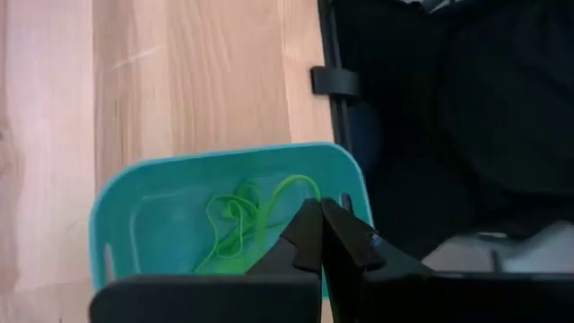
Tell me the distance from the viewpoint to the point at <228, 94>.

Roughly 22.6 cm.

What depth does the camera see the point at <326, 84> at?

Close to 26.2 cm.

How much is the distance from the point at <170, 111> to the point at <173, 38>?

Looks like 5.7 cm.

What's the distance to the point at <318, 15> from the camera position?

28.2 cm or so.

